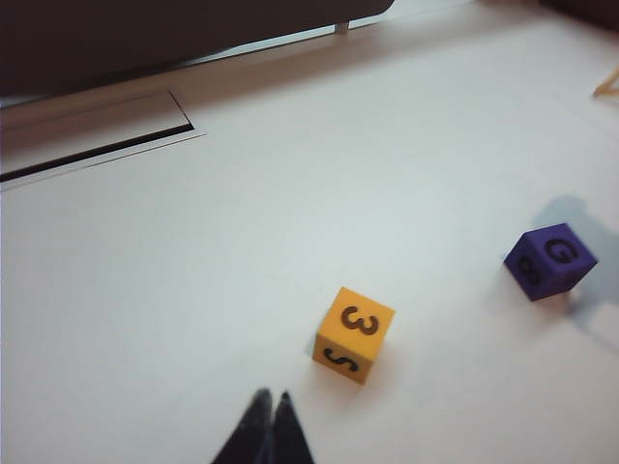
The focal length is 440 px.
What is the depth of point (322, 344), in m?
0.36
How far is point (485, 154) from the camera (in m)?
0.59
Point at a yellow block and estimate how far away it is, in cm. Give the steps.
Pixel: (355, 324)
Opposite edges: (334, 369), (369, 300)
Span in pixels = √((369 − 334)² + (369 − 300)²) = 77 px
Actual span ≈ 6.7 cm
Distance = focal length × actual span / span in pixels = 440 × 6.7 / 77 = 38.3 cm
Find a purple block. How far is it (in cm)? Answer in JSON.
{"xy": [548, 260], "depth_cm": 41.5}
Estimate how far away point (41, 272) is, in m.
0.43
